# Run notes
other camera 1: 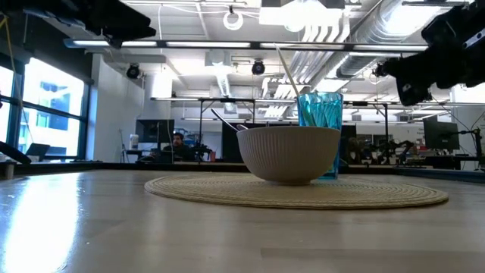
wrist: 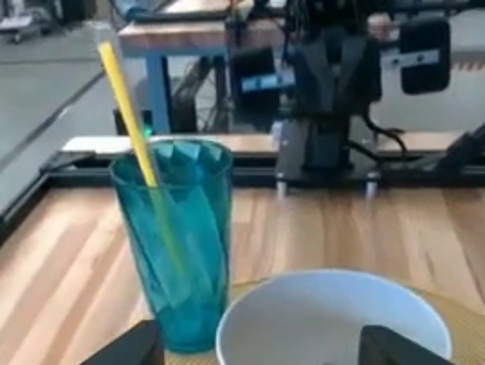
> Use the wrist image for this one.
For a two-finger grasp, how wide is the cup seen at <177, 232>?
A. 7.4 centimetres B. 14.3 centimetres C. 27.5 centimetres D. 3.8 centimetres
A
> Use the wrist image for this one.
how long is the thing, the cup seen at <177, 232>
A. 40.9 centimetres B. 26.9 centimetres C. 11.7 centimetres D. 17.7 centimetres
D
